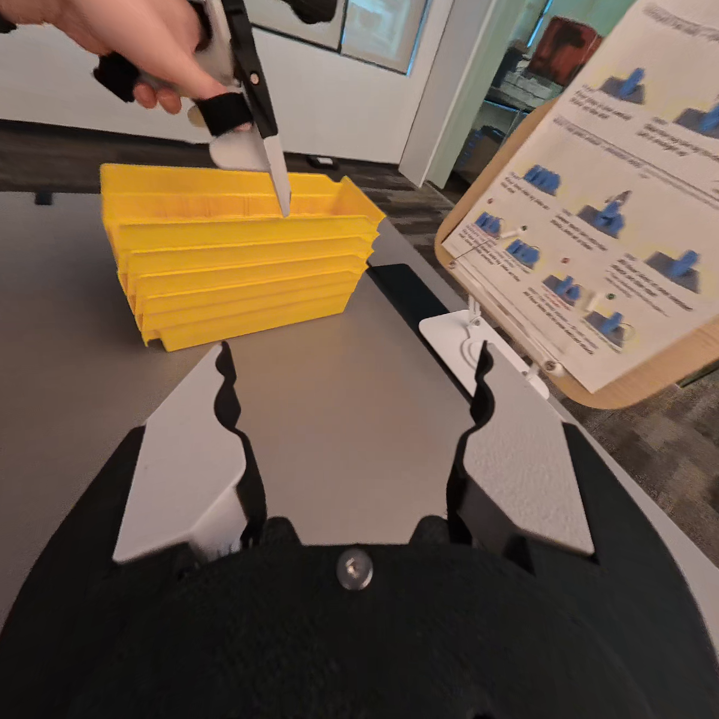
The camera is separated from the spot at (69, 189) by 1.6 m.
The camera is separated from the spot at (686, 150) by 0.3 m.
The camera is separated from the spot at (449, 18) by 2.5 m.
